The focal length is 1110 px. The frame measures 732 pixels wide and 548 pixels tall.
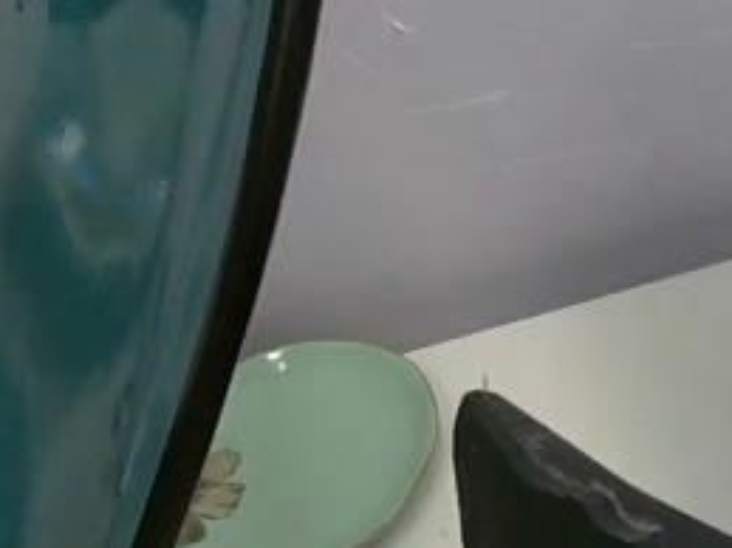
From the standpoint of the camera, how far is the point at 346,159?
69.8cm

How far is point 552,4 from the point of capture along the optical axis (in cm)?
64.8

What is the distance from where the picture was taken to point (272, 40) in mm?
102

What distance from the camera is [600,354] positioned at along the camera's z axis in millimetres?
682

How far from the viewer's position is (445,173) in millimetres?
708

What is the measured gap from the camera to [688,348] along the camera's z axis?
0.663m

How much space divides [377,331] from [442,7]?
0.780ft

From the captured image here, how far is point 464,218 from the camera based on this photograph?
0.729m

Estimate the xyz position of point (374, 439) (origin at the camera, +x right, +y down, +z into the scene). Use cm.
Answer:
(0.4, 10.0, 67.4)

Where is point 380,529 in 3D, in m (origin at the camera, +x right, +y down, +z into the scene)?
(0.007, 0.139, 0.607)

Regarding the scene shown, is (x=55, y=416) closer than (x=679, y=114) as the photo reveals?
Yes

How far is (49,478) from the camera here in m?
0.142

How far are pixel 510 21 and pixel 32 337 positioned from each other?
53.7 cm

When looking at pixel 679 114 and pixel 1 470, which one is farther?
pixel 679 114

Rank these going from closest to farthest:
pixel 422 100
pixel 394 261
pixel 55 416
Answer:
1. pixel 55 416
2. pixel 422 100
3. pixel 394 261

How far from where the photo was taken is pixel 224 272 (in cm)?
10.6

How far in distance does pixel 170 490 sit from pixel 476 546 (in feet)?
0.146

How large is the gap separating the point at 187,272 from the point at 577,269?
0.661 metres

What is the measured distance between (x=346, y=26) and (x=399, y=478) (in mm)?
262

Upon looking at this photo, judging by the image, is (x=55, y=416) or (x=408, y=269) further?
(x=408, y=269)

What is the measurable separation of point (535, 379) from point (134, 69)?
569 mm

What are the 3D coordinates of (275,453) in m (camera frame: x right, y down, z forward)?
(-0.058, 0.113, 0.698)

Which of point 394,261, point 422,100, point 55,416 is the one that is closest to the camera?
point 55,416
